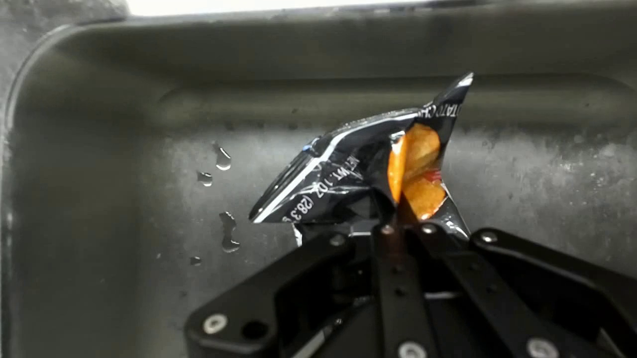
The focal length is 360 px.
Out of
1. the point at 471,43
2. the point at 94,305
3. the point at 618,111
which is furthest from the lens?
the point at 94,305

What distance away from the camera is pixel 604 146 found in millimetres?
236

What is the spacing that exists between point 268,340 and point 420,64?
178 mm

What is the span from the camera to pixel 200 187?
29.5 centimetres

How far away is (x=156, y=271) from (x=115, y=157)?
0.100m

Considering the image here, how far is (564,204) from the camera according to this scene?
0.243m

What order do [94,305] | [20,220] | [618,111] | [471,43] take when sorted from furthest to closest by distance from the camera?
[94,305] > [618,111] > [20,220] > [471,43]

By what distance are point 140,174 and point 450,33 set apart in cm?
24.0

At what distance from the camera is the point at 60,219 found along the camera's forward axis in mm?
219

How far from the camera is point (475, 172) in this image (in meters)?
0.254

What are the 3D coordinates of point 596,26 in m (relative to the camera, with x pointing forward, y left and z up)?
(0.151, -0.114, 0.062)

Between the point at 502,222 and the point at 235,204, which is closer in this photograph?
the point at 502,222

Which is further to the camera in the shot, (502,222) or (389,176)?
(502,222)

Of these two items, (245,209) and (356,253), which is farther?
(245,209)

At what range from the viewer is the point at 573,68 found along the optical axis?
205 mm

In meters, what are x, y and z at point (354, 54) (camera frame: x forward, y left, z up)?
(0.197, -0.017, 0.065)

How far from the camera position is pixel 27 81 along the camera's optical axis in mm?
188

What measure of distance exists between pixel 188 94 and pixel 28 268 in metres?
0.147

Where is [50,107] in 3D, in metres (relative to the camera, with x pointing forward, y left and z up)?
(0.198, 0.148, 0.037)

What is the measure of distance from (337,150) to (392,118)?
0.085 feet

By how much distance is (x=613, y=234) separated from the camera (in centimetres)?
23.7

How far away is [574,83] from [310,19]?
0.551ft

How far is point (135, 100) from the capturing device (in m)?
0.246
